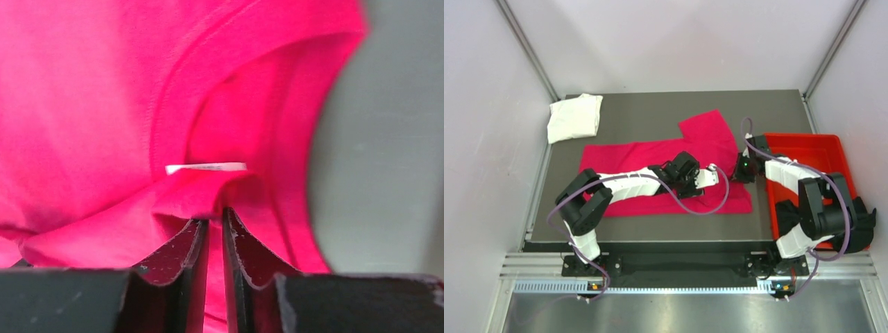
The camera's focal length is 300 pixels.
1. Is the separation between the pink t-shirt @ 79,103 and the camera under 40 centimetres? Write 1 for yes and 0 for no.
1
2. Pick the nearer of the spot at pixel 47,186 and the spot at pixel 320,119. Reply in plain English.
That's the spot at pixel 320,119.
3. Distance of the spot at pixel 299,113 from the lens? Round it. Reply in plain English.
Approximately 12 centimetres.
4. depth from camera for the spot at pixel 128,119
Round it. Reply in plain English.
It's about 16 centimetres away.
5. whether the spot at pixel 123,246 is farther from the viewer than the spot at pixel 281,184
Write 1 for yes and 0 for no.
1
